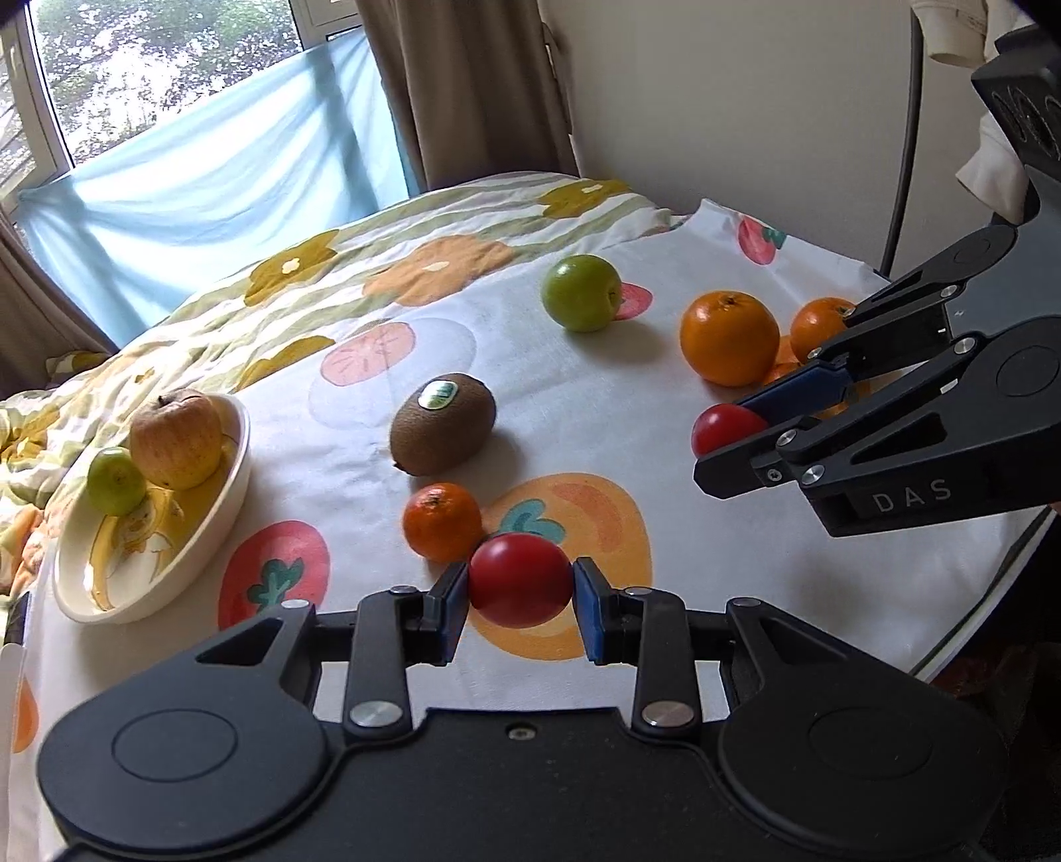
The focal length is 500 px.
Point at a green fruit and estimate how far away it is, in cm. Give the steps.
Pixel: (583, 286)
Edges: (541, 293), (621, 293)
Apparent size = 621 - 541 = 80 px
True size: about 5.4 cm
Distance = focal length * true size / apparent size = 500 * 5.4 / 80 = 33.8 cm
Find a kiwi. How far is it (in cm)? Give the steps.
Pixel: (443, 423)
Edges: (399, 468), (483, 384)
Apparent size = sqrt((483 - 399)^2 + (468 - 384)^2) = 119 px
True size: about 6.3 cm
Distance = focal length * true size / apparent size = 500 * 6.3 / 119 = 26.5 cm
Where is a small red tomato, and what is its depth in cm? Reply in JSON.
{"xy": [521, 581], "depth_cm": 13.8}
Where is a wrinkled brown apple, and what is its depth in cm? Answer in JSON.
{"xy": [174, 435], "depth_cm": 25.6}
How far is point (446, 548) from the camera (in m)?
0.215
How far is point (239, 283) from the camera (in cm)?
107.3
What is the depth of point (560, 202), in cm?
99.9
